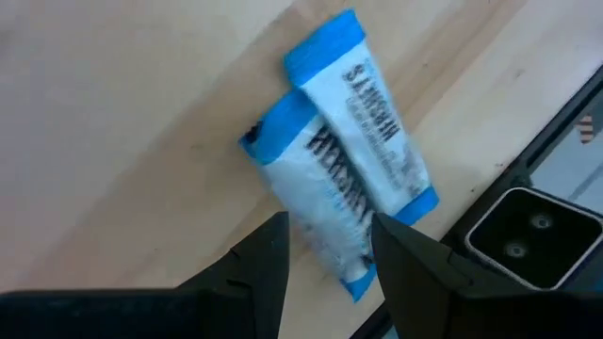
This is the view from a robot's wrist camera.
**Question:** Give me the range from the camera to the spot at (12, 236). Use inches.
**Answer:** 3.7

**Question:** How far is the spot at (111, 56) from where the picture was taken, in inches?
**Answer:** 3.5

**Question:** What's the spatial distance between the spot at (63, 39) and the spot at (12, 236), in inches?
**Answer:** 2.5

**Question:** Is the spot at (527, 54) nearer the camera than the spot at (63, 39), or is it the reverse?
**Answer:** spot at (63, 39)

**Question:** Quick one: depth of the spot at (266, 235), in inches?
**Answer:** 3.3

